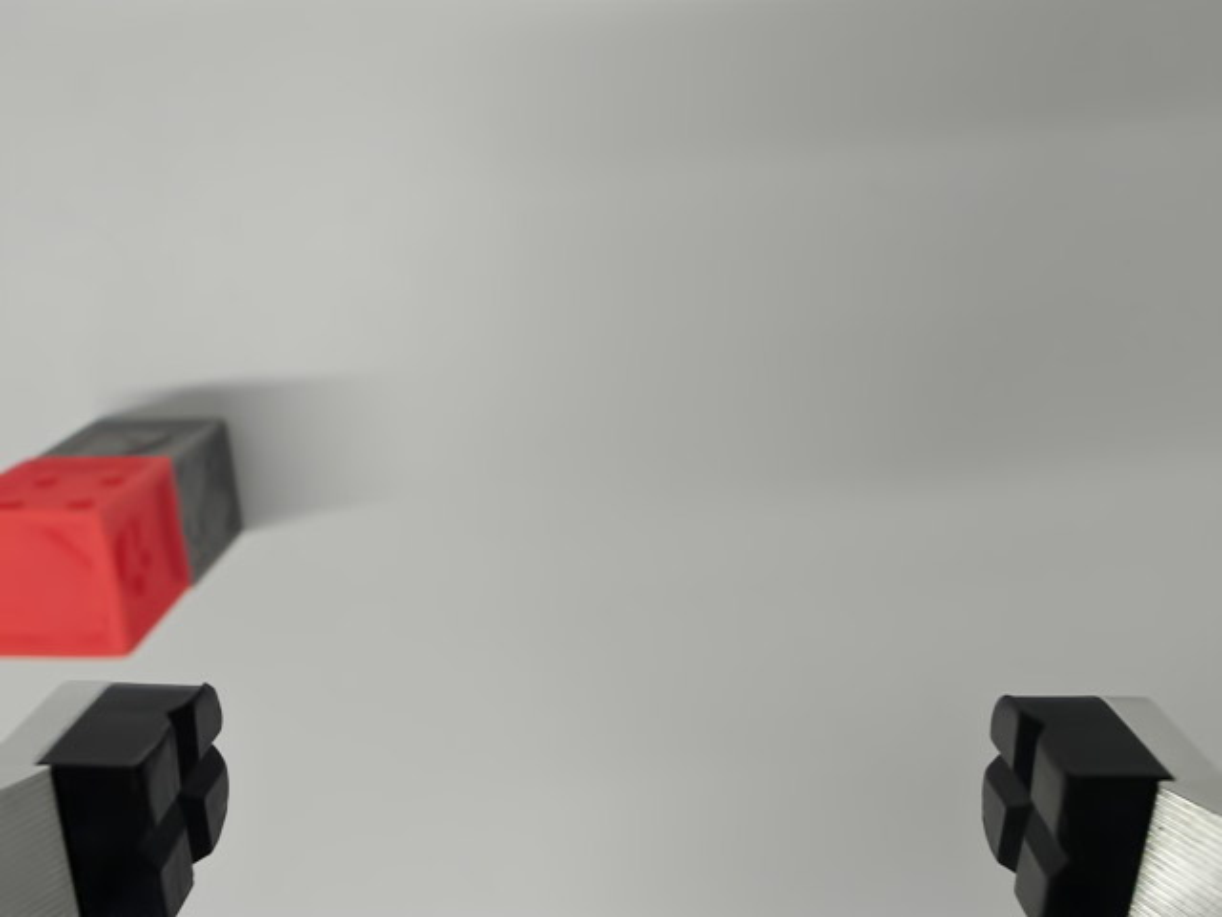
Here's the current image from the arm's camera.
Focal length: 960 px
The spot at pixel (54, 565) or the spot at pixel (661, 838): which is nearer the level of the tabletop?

The spot at pixel (661, 838).

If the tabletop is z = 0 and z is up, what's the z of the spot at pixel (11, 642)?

4.3 inches.

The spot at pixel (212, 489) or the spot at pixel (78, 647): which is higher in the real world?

The spot at pixel (78, 647).

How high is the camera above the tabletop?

15.8 inches.

